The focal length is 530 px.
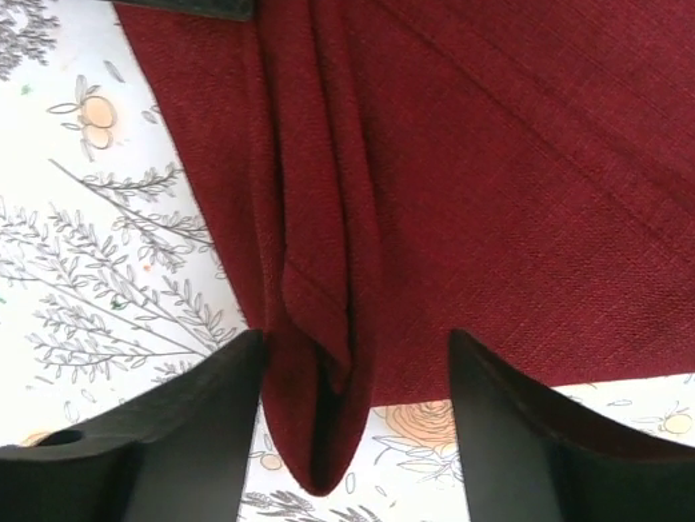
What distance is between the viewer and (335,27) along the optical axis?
13.6cm

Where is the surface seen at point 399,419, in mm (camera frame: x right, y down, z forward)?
(20, 62, 203)

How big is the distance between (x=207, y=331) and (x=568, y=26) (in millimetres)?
152

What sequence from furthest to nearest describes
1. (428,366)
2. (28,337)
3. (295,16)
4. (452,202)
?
(28,337) → (428,366) → (452,202) → (295,16)

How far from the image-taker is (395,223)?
15.8cm

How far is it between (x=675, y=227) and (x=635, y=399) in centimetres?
7.1

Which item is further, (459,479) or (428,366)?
(459,479)

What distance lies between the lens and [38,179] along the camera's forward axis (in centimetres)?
17.5

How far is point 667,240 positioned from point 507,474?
10.2cm

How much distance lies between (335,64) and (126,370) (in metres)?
0.145

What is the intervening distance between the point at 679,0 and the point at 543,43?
0.111 feet

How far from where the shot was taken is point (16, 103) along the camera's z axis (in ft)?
0.541

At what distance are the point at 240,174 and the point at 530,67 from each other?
8.5 centimetres

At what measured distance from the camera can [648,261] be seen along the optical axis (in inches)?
6.02

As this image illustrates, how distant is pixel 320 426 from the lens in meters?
0.149

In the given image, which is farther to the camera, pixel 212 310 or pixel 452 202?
pixel 212 310

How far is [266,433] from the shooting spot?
21.4 centimetres

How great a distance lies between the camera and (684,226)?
14.9 cm

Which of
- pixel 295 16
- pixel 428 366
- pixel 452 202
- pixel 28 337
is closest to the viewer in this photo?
pixel 295 16

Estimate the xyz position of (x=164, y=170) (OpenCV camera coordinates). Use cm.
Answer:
(-5.8, -2.9, 16.9)

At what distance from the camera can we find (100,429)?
78 millimetres

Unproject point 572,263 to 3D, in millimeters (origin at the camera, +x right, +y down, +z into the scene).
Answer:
(68, 1, 157)
